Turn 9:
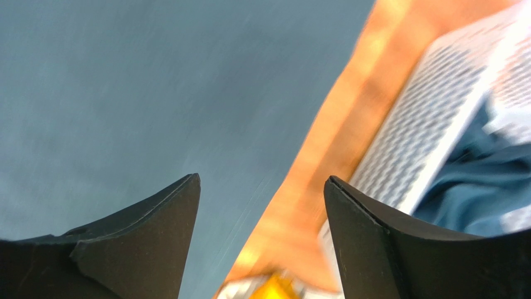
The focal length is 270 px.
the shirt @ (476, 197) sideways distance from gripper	Right by 231 millimeters.
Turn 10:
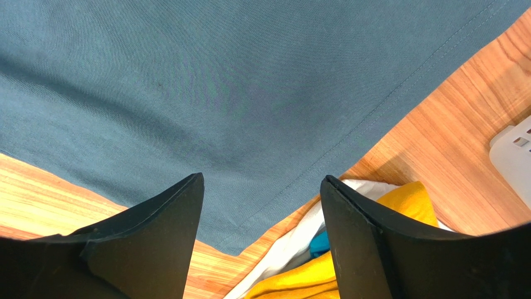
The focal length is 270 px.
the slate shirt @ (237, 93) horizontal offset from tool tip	Left by 15 millimeters.
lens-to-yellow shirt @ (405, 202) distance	187 millimeters.
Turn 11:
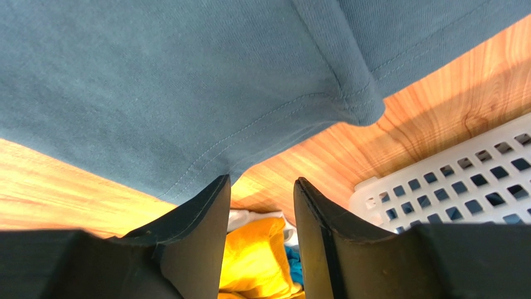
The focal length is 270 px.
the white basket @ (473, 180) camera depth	157 millimeters.
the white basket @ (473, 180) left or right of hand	Right.
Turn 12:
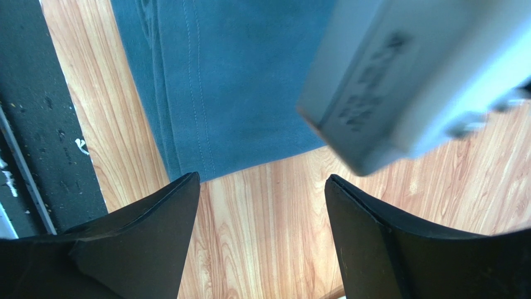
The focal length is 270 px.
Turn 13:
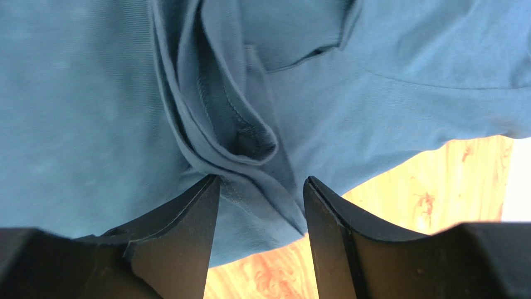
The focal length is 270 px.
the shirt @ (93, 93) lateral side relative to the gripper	Left.
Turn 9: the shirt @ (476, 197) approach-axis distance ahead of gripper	60 millimeters.
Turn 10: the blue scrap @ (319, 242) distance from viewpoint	214 millimeters.
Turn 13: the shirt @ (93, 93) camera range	128 millimeters.
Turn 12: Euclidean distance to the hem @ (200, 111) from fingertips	64 millimeters.
